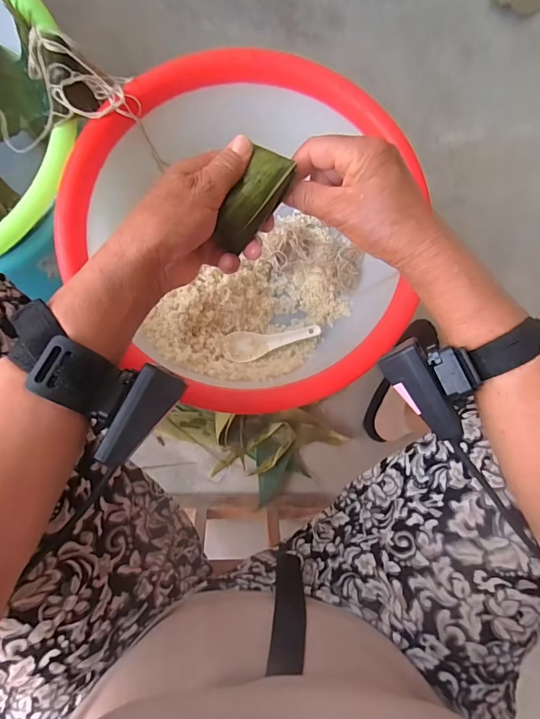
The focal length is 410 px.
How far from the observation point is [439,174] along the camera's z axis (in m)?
0.878

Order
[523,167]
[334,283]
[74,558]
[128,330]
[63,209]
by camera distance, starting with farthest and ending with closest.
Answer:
[523,167]
[334,283]
[63,209]
[74,558]
[128,330]

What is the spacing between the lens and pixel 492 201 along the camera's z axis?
0.894 metres

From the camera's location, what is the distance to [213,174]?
11.01 inches

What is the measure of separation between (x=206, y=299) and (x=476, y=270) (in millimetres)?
285

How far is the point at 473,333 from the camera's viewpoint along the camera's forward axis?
0.260 meters

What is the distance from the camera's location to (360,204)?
27.7 cm

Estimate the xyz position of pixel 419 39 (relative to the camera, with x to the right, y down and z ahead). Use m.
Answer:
(0.325, -0.698, 0.900)

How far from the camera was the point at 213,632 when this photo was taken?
0.287 m

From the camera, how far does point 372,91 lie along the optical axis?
0.895m

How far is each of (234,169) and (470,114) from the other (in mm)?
865

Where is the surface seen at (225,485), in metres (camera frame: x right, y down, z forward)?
(-0.080, 0.225, 0.736)

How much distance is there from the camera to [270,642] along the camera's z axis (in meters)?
0.276

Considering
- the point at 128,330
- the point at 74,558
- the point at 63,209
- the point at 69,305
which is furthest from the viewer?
the point at 63,209

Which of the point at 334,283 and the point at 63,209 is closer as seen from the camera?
the point at 63,209

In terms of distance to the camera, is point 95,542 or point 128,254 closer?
point 128,254

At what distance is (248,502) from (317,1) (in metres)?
1.071

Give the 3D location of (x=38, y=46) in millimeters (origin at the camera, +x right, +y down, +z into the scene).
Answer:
(-232, -315, 415)

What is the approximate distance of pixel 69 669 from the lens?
288 mm

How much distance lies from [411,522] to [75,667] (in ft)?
0.912

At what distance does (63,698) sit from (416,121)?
1071 mm

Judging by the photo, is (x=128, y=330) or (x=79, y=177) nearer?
(x=128, y=330)

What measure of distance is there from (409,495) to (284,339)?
0.229 meters
